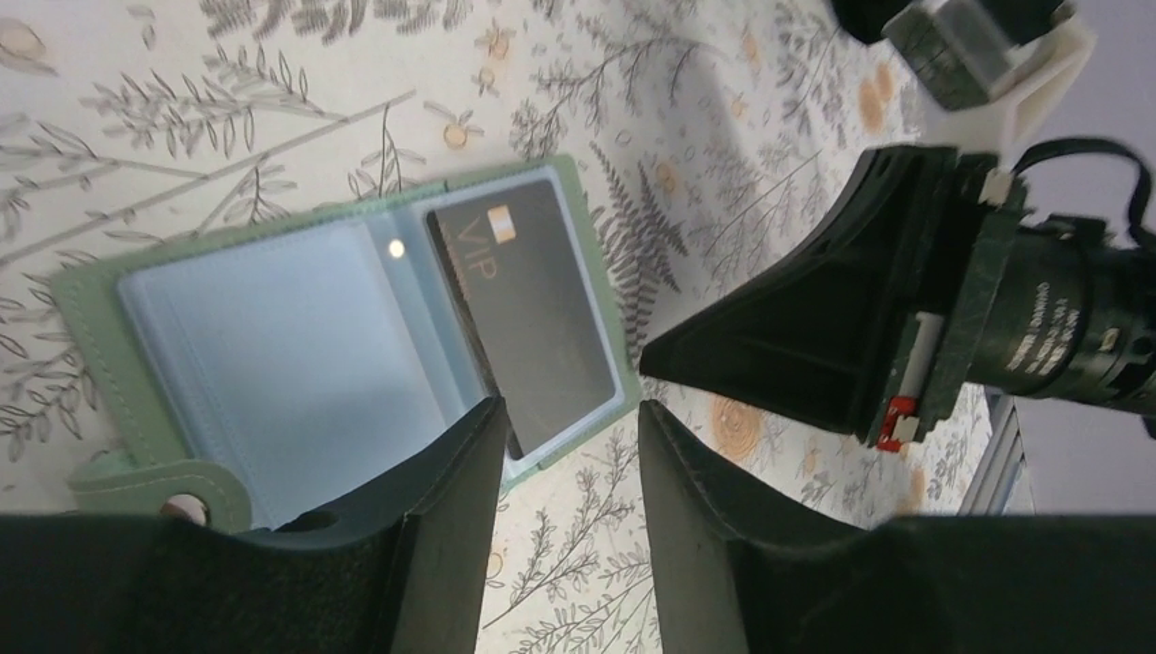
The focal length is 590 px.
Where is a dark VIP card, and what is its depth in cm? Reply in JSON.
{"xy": [503, 244], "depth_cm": 19.5}
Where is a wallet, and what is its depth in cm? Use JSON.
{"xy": [295, 341], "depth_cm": 15.5}
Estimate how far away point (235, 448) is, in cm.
14.5
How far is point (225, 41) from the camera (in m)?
0.153
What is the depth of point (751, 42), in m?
0.325
